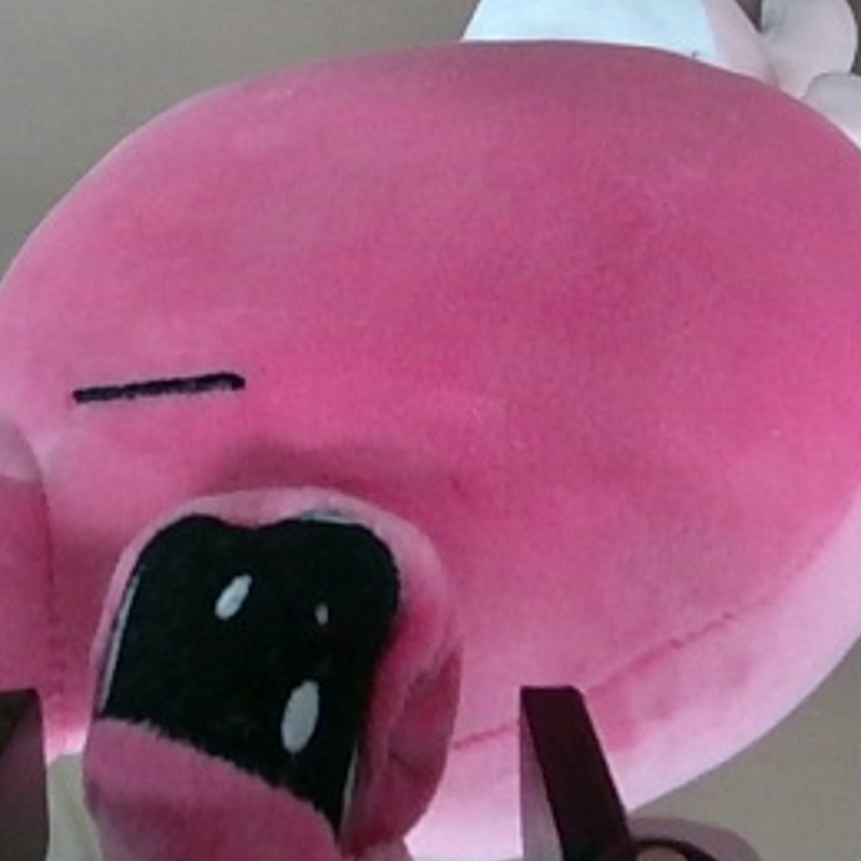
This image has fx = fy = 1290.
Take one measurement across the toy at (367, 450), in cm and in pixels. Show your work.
Actual span ~ 13.4 cm
Endpoints: (80, 180), (704, 769)
Span in pixels = sqrt((704 - 80)**2 + (769 - 180)**2) = 858 px
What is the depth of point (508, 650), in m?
0.166
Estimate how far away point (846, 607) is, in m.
0.178
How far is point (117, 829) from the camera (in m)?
0.136
